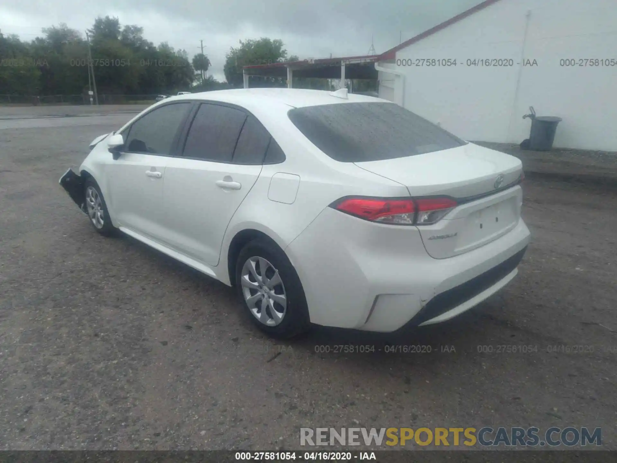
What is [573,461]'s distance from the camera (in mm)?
2418

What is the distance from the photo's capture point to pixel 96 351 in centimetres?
335

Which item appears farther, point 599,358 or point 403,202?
point 599,358

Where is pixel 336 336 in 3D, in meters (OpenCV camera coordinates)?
(0.20, 0.75, 3.53)

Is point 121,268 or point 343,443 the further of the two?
point 121,268

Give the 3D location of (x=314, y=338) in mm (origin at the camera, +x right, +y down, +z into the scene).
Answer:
(45, 763, 3523)

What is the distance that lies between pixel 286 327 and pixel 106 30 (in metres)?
77.1

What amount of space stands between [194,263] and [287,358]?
3.93ft

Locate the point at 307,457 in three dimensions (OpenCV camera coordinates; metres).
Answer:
(-0.01, 1.13, 2.48)

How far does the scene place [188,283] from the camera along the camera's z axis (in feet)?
14.6

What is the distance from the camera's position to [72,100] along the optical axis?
54.8m

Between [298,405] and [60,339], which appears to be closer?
[298,405]

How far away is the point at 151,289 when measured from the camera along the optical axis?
4.32 metres

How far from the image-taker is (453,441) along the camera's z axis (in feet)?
8.41

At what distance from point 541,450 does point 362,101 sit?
8.84ft

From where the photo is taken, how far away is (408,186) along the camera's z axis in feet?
8.86

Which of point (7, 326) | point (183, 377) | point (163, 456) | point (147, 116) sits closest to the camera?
point (163, 456)

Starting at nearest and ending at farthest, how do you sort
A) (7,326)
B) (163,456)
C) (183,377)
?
1. (163,456)
2. (183,377)
3. (7,326)

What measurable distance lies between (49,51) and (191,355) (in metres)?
66.5

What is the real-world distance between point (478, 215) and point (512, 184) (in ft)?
1.63

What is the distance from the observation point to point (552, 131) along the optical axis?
12375 millimetres

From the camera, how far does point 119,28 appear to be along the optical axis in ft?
232

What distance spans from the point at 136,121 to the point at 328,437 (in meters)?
3.57
